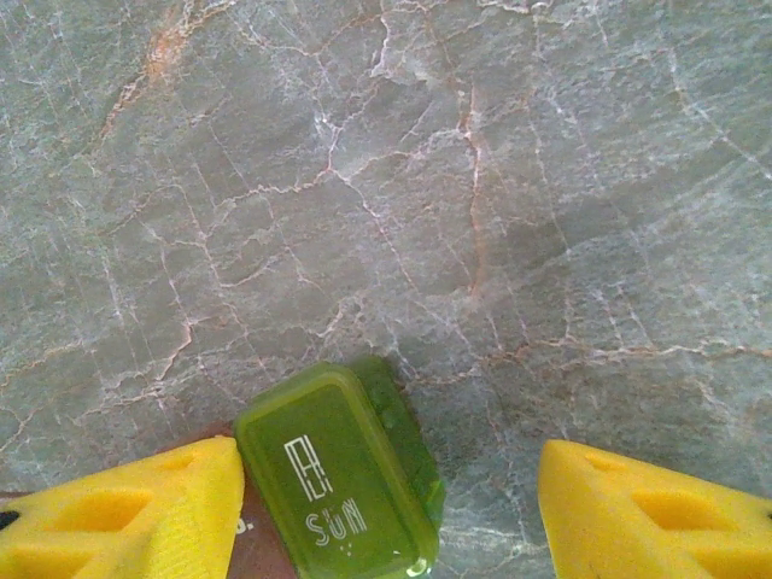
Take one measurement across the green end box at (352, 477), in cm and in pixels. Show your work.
Actual size ≈ 3.3 cm
Opposite edges: (272, 516), (422, 444)
Size in the image = √((422 − 272)² + (516 − 444)²) = 166 px
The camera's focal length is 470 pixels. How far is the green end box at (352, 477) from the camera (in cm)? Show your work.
Distance = focal length × actual size ÷ size in the image = 470 × 3.3 ÷ 166 = 9.3 cm
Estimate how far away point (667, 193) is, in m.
0.087
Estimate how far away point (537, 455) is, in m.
0.097
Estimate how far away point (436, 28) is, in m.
0.099
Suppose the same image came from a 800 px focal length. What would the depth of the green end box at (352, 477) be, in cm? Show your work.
Distance = focal length × actual size ÷ size in the image = 800 × 3.3 ÷ 166 = 15.9 cm
